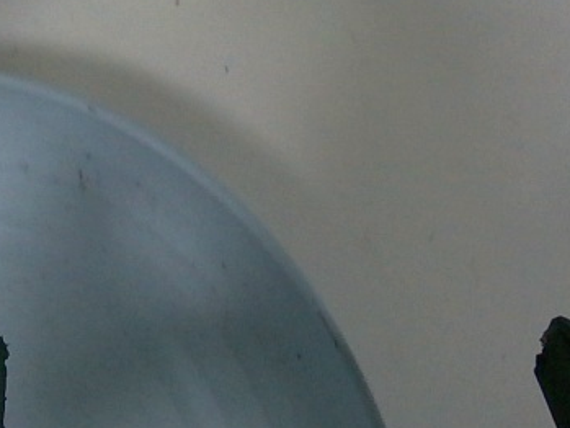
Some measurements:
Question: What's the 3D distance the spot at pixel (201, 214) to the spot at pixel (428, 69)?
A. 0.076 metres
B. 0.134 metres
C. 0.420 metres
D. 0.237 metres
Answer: A

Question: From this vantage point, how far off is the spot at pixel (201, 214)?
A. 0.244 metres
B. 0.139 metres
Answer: B

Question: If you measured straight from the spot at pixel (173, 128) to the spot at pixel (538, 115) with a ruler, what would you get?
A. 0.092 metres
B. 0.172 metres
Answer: A

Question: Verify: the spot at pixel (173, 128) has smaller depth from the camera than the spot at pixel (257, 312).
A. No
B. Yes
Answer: A

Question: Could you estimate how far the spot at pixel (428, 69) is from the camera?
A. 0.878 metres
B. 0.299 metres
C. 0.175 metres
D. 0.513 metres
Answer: C

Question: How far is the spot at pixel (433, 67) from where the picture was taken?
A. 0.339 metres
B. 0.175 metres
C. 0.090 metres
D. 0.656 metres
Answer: B

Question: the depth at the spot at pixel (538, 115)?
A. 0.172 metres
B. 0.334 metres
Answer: A

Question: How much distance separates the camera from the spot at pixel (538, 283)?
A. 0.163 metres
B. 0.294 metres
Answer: A

